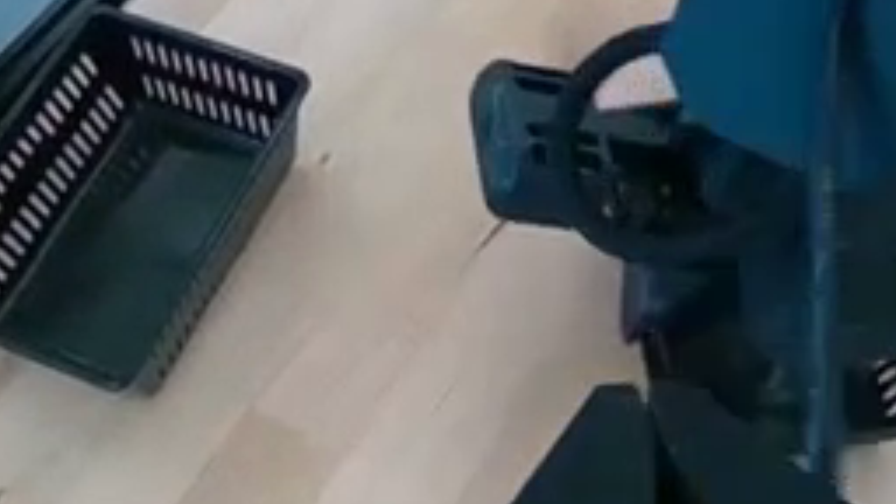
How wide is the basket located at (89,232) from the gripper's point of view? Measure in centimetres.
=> 11.5cm.
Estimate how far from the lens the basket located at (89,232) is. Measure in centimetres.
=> 50.8cm.
